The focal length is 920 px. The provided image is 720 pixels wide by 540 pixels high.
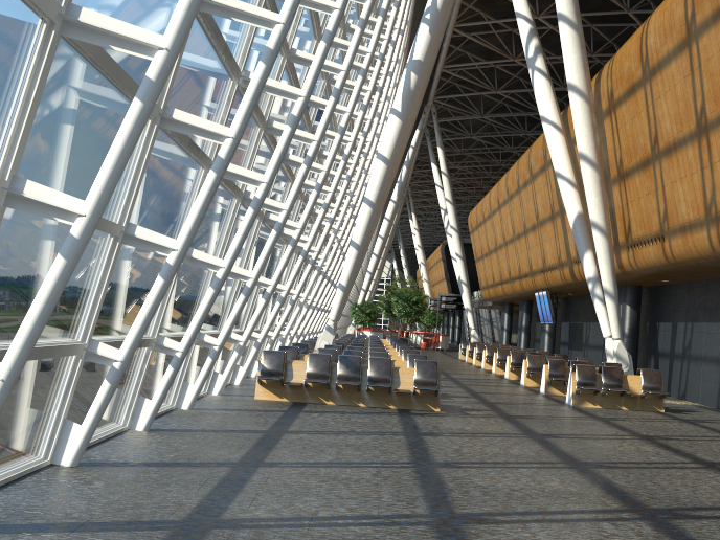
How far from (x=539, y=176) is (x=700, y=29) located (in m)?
15.3

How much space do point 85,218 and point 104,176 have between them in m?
0.28

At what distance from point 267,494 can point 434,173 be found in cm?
5370

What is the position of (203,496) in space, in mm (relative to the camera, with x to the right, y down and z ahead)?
(-1253, 1816, 7275)

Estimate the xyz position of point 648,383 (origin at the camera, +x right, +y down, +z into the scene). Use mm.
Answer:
(5988, 2368, 19248)

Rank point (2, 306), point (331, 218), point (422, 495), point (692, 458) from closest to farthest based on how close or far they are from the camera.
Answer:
point (2, 306) < point (422, 495) < point (692, 458) < point (331, 218)

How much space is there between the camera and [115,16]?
22.4 ft

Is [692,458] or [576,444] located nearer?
[692,458]

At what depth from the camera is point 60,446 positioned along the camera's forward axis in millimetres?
8279

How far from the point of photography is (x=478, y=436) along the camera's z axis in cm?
1263

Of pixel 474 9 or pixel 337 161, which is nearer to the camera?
pixel 337 161

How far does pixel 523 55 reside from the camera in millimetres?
54570

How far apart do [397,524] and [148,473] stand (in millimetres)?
2588

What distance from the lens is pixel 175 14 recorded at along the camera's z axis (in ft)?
18.7

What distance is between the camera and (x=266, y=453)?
32.1ft

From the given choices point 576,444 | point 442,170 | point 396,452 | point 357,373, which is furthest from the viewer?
point 442,170

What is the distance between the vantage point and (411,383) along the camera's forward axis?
16210 millimetres

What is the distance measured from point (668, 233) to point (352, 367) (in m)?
7.95

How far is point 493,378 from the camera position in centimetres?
2825

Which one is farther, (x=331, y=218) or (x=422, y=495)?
(x=331, y=218)

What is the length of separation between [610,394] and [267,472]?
40.5 ft

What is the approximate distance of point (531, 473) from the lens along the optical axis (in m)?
9.64

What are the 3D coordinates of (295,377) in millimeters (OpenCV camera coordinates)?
(-1139, 1901, 16224)
